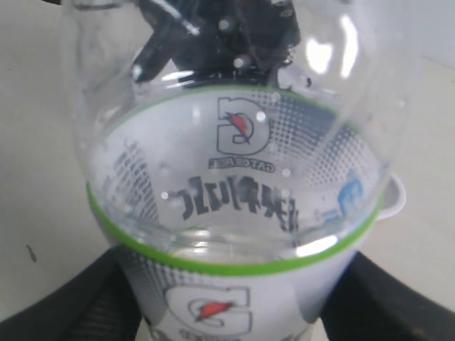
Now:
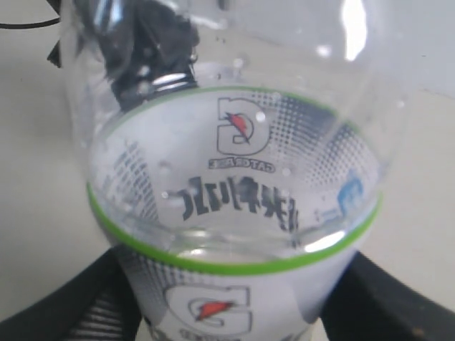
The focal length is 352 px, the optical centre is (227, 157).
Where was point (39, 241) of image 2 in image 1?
[85, 231]
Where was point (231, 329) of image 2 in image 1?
moved
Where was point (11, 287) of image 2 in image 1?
[55, 279]
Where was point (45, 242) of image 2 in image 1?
[90, 233]
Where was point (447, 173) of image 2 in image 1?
out of view
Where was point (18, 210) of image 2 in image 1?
[64, 194]
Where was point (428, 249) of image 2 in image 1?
out of view
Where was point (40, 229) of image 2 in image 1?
[86, 218]
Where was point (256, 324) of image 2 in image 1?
moved
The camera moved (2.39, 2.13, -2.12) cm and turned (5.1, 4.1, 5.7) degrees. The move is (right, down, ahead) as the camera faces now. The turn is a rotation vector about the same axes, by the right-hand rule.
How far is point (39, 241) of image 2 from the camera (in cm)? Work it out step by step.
Same point in image 1: (85, 231)
Lens distortion: small
Corrected for the turn = (85, 231) rotated by (-5.1, -4.1, -5.7) degrees = (61, 283)
Shift in y = 283 - 241 = 42 px
Pixels from centre = 283 - 157 = 126 px
Depth = (focal length * move down - pixels from centre * move ahead) / shift = (352 * 2.13 - 126 * (-2.12)) / 42 = (749.76 - (-267.12)) / 42 = 1016.88 / 42 = 24.2 cm
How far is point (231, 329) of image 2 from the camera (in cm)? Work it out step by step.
Same point in image 1: it moved, so can't triangulate
Depth ≈ 7.9 cm
